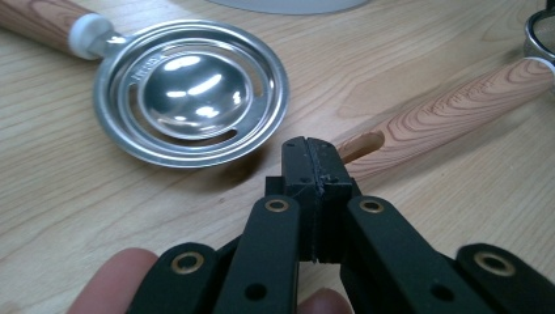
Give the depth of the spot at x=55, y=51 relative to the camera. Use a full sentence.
The spot at x=55, y=51 appears at a camera distance of 0.123 m.
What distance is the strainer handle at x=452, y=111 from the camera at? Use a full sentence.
The estimated depth of the strainer handle at x=452, y=111 from the camera is 0.112 m.
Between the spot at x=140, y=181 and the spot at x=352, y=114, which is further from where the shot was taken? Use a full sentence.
Ranking the spot at x=352, y=114 and the spot at x=140, y=181 by depth, the farther comes out as the spot at x=352, y=114.
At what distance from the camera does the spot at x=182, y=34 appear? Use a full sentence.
Along the camera's viewing axis, the spot at x=182, y=34 is 0.122 m out.
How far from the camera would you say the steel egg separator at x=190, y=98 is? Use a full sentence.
The steel egg separator at x=190, y=98 is at a depth of 0.108 m.
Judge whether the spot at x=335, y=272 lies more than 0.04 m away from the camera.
yes
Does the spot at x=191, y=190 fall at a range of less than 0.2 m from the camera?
yes
